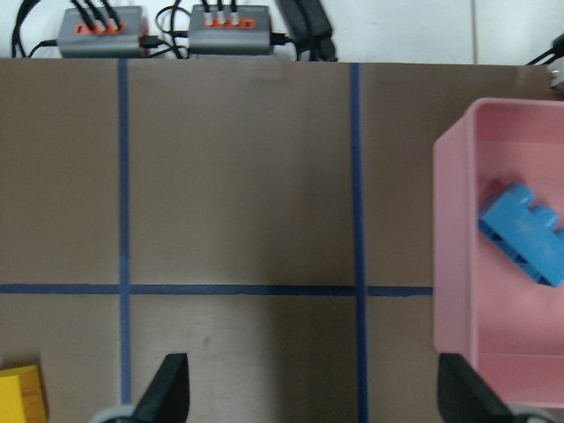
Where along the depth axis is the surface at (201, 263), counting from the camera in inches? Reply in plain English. The camera is separated from the surface at (201, 263) by 16.5 inches.
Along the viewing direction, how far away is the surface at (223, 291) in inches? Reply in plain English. The surface at (223, 291) appears at a camera distance of 16.5 inches.
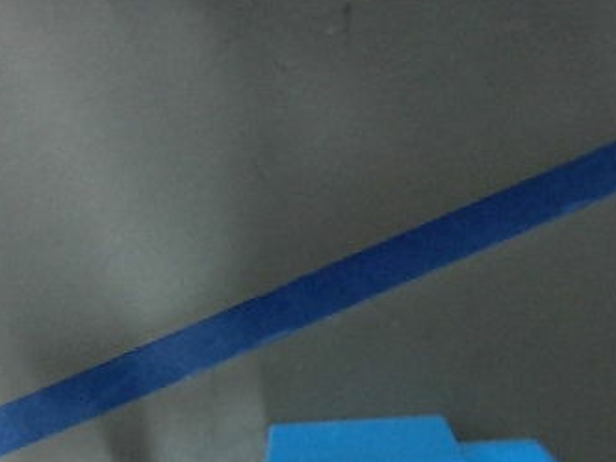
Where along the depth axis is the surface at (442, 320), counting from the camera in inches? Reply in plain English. The camera is separated from the surface at (442, 320) by 7.0 inches.
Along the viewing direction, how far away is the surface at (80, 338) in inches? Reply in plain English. The surface at (80, 338) appears at a camera distance of 7.1 inches.
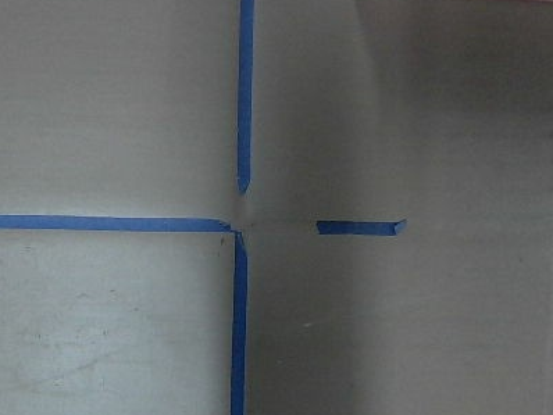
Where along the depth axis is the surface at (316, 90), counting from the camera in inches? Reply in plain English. The camera is separated from the surface at (316, 90) by 19.0 inches.
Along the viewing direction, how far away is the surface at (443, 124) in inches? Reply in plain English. The surface at (443, 124) appears at a camera distance of 19.4 inches.
